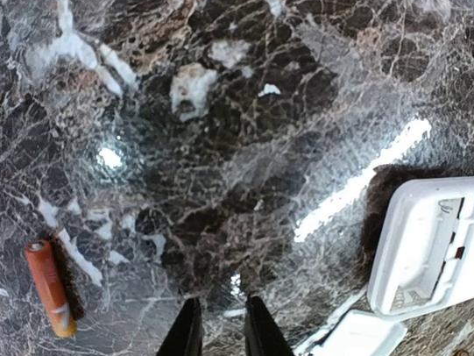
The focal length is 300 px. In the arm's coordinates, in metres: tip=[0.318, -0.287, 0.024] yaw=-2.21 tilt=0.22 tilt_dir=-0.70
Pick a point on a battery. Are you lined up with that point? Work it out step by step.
Battery: at (40, 258)
Spot straight below the gripper: (223, 294)
Gap right in the image ≈ -0.065 m
Gap up in the image ≈ 0.018 m
Image right, in the arm's axes = (cos(yaw), sin(yaw)) = (cos(-2.21), sin(-2.21)) = (-0.597, -0.803)
Image up, in the arm's axes = (-sin(yaw), cos(yaw)) = (0.803, -0.597)
Move = gap right * image right + gap up * image up = -0.065 * (-0.597, -0.803) + 0.018 * (0.803, -0.597) = (0.053, 0.041) m
Goal = tip + move = (0.318, -0.287) + (0.053, 0.041) = (0.371, -0.246) m
Distance to move = sqrt(0.053^2 + 0.041^2) = 0.067 m
Lined up (within 0.02 m)? 0.067 >= 0.02, so no
